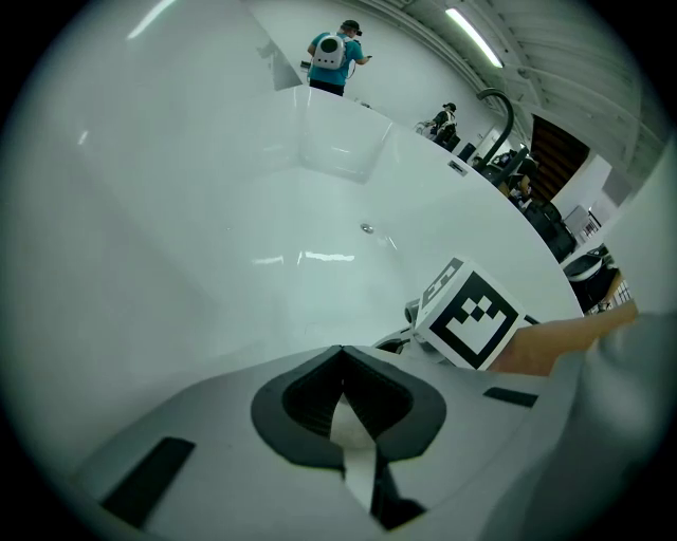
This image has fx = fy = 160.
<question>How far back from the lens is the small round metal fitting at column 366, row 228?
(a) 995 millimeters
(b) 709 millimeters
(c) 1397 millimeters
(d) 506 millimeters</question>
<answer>b</answer>
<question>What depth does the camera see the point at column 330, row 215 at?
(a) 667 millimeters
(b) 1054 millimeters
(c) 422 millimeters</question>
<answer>a</answer>
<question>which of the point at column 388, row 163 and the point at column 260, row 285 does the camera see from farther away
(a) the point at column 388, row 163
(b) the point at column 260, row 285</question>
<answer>a</answer>
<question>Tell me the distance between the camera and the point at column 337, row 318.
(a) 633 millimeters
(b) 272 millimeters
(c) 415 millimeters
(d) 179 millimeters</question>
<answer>c</answer>
